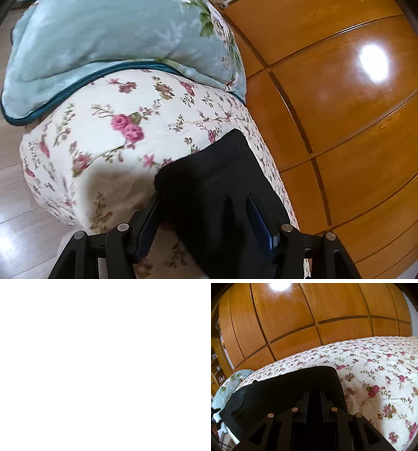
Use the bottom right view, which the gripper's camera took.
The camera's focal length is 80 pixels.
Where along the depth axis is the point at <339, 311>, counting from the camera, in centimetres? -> 38.1 cm from the camera.
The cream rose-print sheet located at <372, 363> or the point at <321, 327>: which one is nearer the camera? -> The cream rose-print sheet located at <372, 363> sits closer.
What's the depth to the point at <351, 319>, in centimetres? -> I'd estimate 39.8 cm.
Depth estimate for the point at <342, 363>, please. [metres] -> Its depth is about 0.246 m.
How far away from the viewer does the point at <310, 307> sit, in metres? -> The point at <310, 307> sits about 0.381 m away.
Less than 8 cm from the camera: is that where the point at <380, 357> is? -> No
